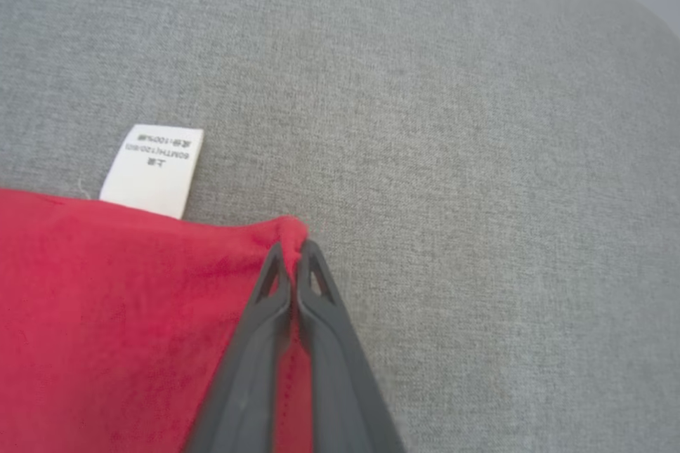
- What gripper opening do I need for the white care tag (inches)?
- 1.1 in
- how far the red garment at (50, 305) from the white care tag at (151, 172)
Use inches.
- 2.1 in
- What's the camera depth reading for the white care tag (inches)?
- 4.8 in
